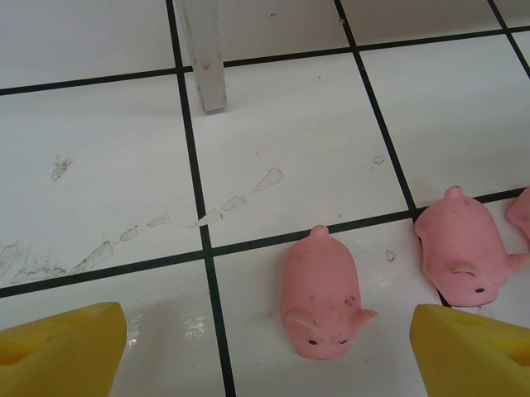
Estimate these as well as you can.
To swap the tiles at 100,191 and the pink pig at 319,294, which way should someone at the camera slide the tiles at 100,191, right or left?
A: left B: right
B: right
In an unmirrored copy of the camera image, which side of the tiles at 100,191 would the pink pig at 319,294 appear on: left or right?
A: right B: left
A: right
